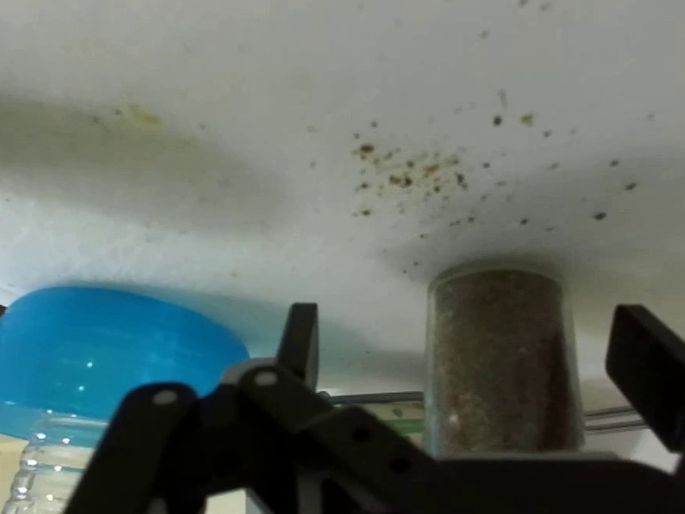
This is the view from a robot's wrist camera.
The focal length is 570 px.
I'd like to know the distance between the spot at pixel (x=101, y=285) and the spot at pixel (x=528, y=230). Give it in metres. Return JSON.

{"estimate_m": 0.148}

Give me the range from the camera to the spot at pixel (x=42, y=71). Give it in metres. Return JSON.

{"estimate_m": 0.116}

Check whether the spot at pixel (x=101, y=285) lies at a greater depth than the spot at pixel (x=374, y=205). Return JSON.

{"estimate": true}

For this photo, is the spot at pixel (x=528, y=230) or the spot at pixel (x=173, y=413) closer to the camera? Return JSON.

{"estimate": "spot at pixel (x=173, y=413)"}

Depth of the spot at pixel (x=330, y=406) from the viewer? Give it in metres. Return JSON.

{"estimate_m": 0.102}

how far is it the spot at pixel (x=173, y=413) to the spot at pixel (x=107, y=340)
Give it in metres. Return JSON.

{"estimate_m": 0.105}

From the camera, how far is the spot at pixel (x=107, y=340)? Give it in metres. Return JSON.

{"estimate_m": 0.196}

